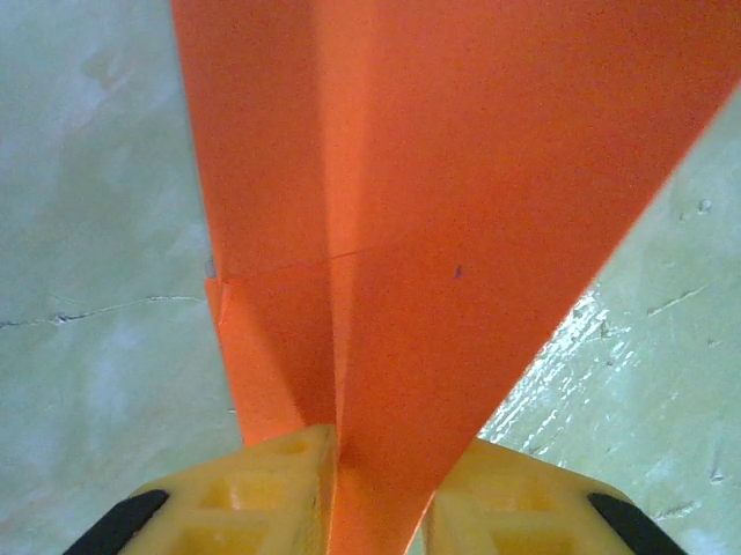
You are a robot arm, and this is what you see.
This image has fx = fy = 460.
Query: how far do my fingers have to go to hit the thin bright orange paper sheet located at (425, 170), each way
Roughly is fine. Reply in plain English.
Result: You'd move 10 millimetres right, 45 millimetres up and 29 millimetres forward.
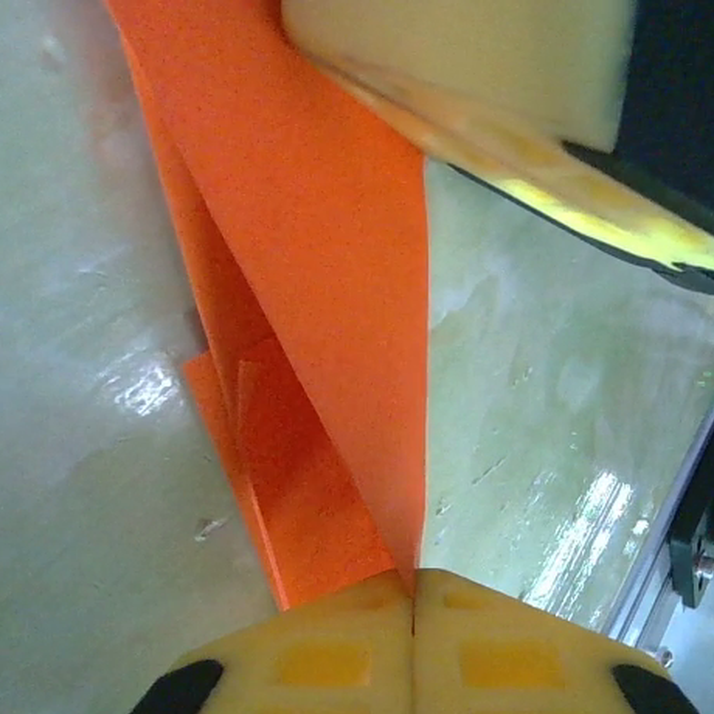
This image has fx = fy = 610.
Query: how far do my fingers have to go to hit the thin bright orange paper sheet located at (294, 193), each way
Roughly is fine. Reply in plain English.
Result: You'd move 15 millimetres left, 55 millimetres up and 7 millimetres forward.
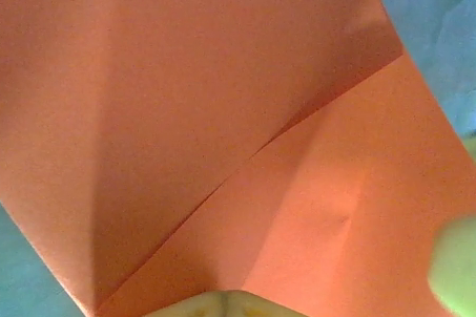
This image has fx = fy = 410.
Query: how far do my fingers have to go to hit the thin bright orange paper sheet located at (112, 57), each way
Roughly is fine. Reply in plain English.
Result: You'd move 19 millimetres left, 53 millimetres up and 0 millimetres forward.
